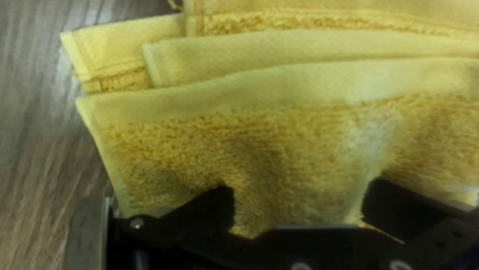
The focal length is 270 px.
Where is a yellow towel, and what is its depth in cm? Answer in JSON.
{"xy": [187, 60], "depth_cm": 11.3}
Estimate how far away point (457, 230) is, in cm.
8.4
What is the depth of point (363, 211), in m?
0.136
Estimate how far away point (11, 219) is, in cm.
13.7
